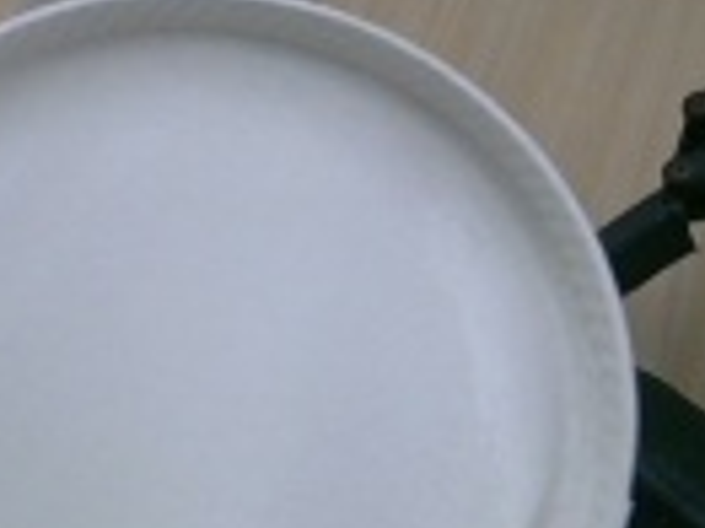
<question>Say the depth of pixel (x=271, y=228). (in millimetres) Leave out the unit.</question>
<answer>82</answer>
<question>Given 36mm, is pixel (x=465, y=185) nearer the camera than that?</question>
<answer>no</answer>
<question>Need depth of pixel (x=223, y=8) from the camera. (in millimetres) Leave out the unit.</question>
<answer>84</answer>
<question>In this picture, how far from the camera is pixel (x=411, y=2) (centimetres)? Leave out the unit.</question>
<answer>53.9</answer>
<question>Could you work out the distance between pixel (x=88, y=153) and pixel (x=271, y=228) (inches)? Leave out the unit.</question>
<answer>0.5</answer>
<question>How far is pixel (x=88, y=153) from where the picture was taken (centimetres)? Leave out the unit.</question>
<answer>8.0</answer>
